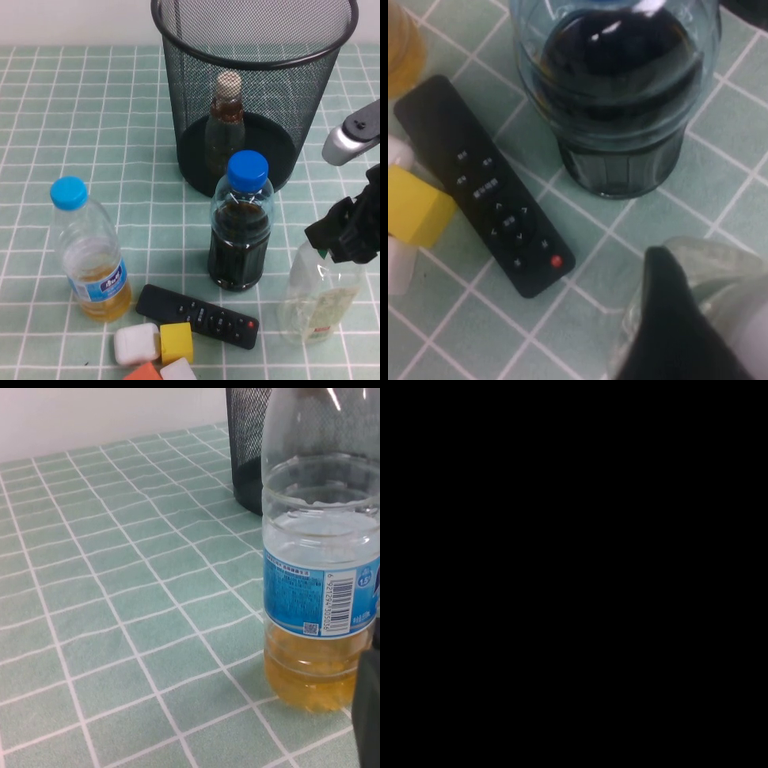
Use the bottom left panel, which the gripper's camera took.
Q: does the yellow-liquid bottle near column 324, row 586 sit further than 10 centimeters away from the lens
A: yep
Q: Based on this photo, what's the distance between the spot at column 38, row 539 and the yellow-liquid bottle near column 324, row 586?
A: around 34.7 centimeters
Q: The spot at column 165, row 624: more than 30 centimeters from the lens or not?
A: yep
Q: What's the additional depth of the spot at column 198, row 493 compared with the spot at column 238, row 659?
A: around 23.7 centimeters
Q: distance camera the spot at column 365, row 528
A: around 22.1 centimeters
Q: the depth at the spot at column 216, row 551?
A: around 45.4 centimeters
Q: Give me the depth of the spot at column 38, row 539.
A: around 49.8 centimeters
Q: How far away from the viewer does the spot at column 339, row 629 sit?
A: around 24.7 centimeters
